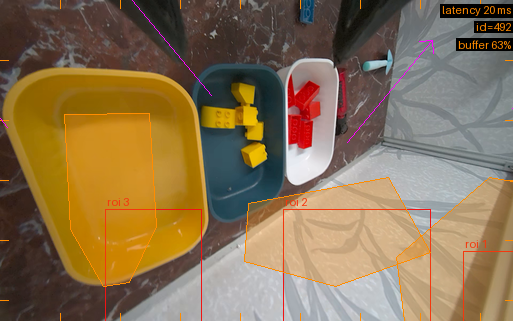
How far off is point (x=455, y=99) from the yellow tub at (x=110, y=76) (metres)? 0.957
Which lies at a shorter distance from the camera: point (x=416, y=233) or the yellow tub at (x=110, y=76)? yellow tub at (x=110, y=76)
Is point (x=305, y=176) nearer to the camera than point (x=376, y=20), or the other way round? point (x=376, y=20)
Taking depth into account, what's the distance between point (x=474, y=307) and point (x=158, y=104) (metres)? 0.603
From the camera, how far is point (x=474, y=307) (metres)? 0.306
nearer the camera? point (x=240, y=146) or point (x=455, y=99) point (x=240, y=146)
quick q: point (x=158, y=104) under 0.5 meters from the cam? Yes.
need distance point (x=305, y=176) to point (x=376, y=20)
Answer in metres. 0.397
